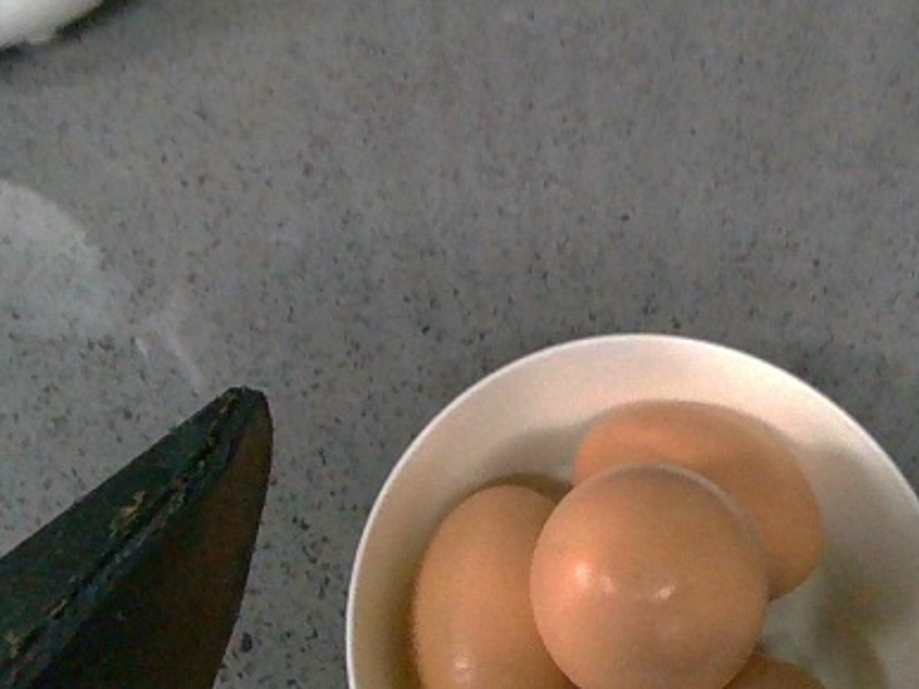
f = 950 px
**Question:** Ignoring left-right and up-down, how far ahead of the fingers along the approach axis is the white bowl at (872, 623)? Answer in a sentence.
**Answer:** The white bowl at (872, 623) lies ahead of the gripper tips, along the gripper axis, by 0.049 m.

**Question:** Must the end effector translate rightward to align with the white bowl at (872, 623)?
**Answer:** Yes

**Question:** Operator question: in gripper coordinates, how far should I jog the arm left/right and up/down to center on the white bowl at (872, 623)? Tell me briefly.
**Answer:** Shift 0.055 m to the right and 0.100 m down.

